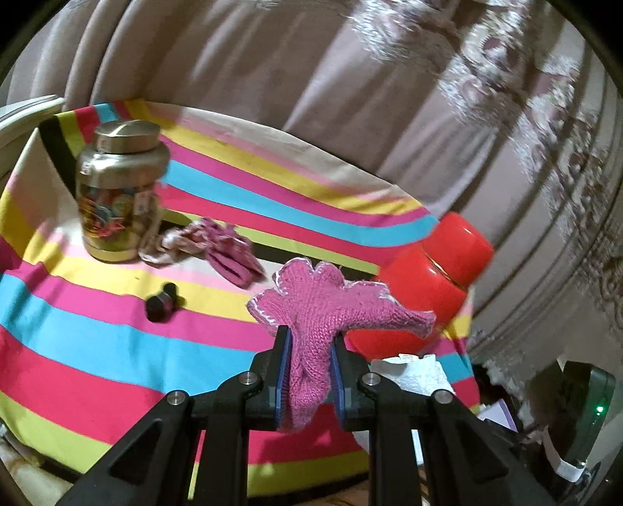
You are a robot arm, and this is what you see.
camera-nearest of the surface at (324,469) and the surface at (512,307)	the surface at (324,469)
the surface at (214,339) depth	25 cm
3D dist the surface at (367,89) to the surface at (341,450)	64 cm
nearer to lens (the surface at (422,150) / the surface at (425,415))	the surface at (425,415)
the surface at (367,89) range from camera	42 cm
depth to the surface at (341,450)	20 cm
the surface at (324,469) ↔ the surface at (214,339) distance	19 cm
